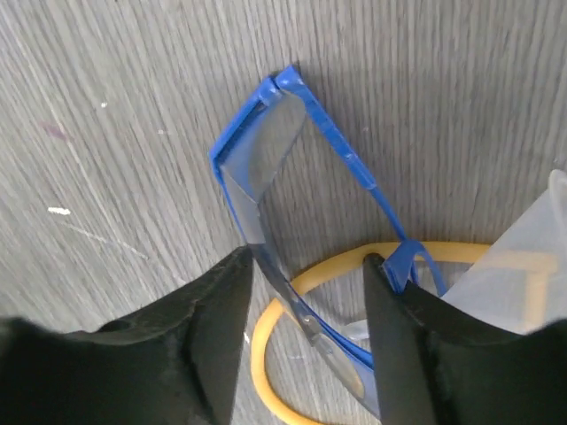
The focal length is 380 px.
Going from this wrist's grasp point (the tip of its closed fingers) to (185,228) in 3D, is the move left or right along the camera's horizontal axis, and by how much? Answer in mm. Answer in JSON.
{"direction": "left", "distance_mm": 47}

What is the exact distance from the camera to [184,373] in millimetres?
73

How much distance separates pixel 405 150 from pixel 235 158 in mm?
56

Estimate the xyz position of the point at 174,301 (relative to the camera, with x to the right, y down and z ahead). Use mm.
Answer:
(-26, 21, 94)

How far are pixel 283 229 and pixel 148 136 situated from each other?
57 mm

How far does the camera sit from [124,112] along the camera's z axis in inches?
5.06

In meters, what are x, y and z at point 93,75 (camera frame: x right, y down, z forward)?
(-0.058, -0.042, 0.123)

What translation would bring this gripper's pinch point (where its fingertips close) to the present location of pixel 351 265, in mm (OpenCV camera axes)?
(18, 4, 1)

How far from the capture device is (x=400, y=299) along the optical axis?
0.299 ft

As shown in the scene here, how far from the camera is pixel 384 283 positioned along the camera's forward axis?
10.4 centimetres

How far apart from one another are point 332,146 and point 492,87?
0.050 metres

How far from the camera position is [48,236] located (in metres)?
0.167

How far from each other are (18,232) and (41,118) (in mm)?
59

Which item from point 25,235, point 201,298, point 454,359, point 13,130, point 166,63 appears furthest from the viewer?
point 25,235

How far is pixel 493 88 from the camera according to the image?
10.7cm

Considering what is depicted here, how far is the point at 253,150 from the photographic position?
0.419 feet

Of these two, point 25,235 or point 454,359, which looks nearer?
point 454,359

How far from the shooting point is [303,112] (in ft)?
0.389

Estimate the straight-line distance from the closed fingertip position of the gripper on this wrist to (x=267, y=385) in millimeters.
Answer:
98

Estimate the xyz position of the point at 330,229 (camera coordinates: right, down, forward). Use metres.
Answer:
(0.018, 0.006, 0.144)

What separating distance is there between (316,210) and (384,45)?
0.196ft

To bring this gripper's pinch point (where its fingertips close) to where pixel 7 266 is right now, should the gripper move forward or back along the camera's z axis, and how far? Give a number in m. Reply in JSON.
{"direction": "forward", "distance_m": 0.031}

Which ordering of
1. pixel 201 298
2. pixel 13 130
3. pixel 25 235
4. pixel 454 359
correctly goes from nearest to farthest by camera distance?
pixel 454 359 → pixel 201 298 → pixel 13 130 → pixel 25 235

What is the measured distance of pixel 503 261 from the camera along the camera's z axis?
0.139 metres

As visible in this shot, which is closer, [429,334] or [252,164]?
[429,334]

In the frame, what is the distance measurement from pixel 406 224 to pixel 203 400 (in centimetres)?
9.0

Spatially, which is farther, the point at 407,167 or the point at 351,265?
the point at 351,265
